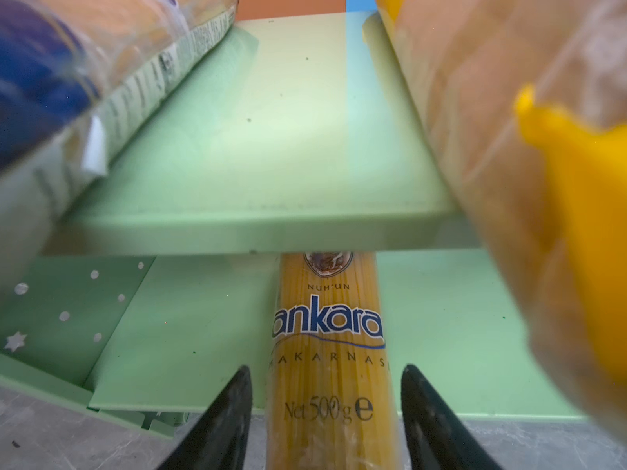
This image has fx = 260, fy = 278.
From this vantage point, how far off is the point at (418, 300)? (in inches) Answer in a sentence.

The camera depth at the point at (418, 300) is 7.8 in.

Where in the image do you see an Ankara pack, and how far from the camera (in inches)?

(327, 325), 6.3 in

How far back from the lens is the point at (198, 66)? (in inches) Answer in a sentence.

Seen from the camera, the point at (198, 66) lies at a depth of 4.6 in.

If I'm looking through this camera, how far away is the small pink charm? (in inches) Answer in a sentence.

I can't spot any small pink charm.

